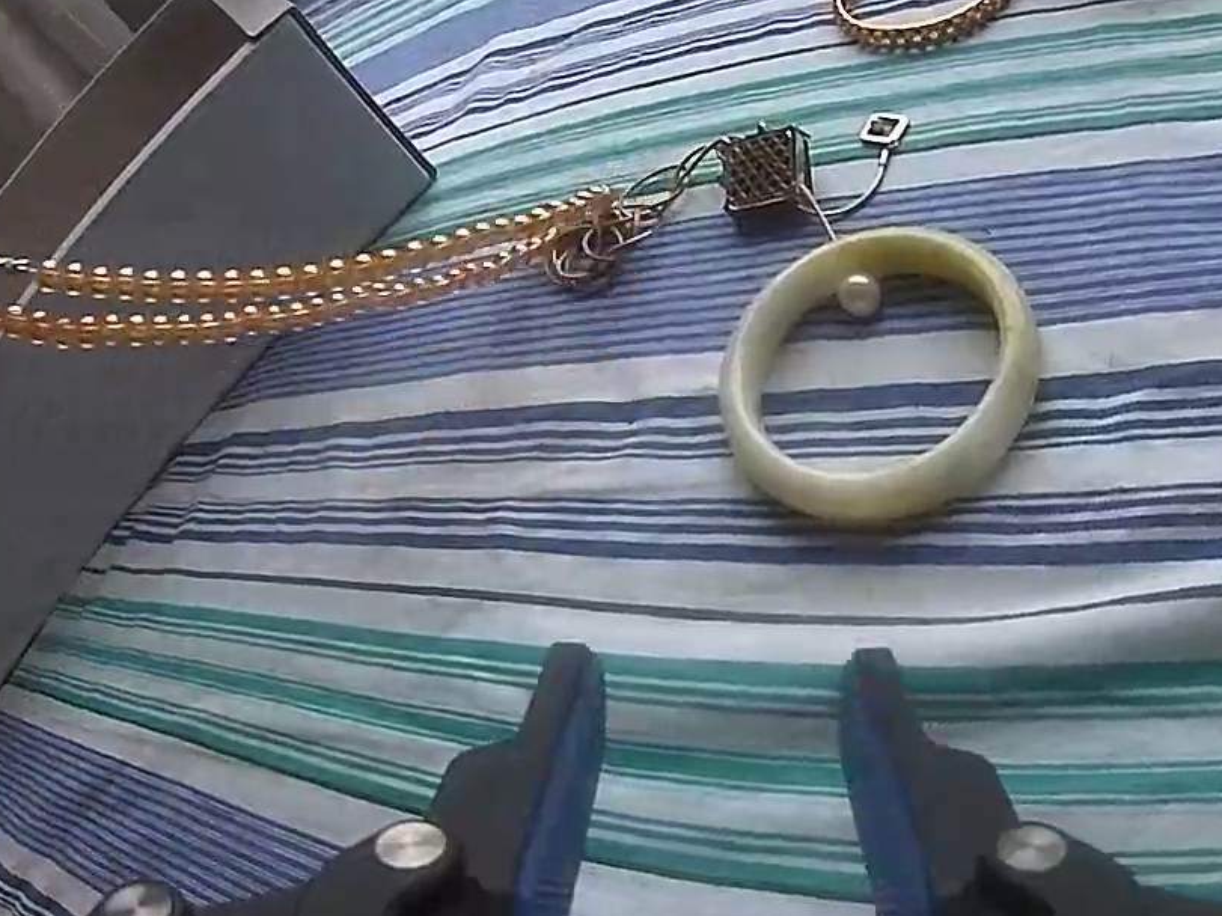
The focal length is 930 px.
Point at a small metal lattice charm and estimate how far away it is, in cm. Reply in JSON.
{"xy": [769, 174], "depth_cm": 26.8}
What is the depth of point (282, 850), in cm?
22.2
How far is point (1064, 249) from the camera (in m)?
0.22
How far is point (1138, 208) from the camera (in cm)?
21.4
